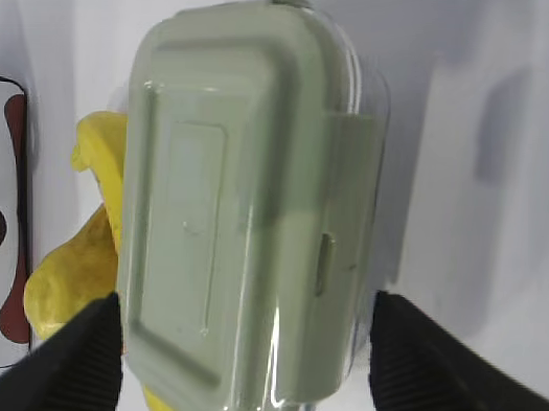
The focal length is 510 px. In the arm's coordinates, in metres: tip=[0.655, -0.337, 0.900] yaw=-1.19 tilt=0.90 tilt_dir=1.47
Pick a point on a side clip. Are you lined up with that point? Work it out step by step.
Side clip: at (328, 263)
Spot straight below the gripper: (330, 306)
Gap right in the picture: about 0.000 m
Gap up in the picture: about 0.012 m
Picture right, in the arm's axes = (cos(yaw), sin(yaw)) = (cos(-1.19), sin(-1.19)) = (0.372, -0.928)
Picture up, in the arm's axes = (-sin(yaw), cos(yaw)) = (0.928, 0.372)
Move = gap right * picture right + gap up * picture up = 0.000 * (0.372, -0.928) + 0.012 * (0.928, 0.372) = (0.011, 0.004) m
Goal = tip + move = (0.655, -0.337) + (0.011, 0.004) = (0.666, -0.333) m
Length of the move = sqrt(0.011^2 + 0.004^2) = 0.012 m
Lined up (within 0.02 m)? 0.012 < 0.02, so yes
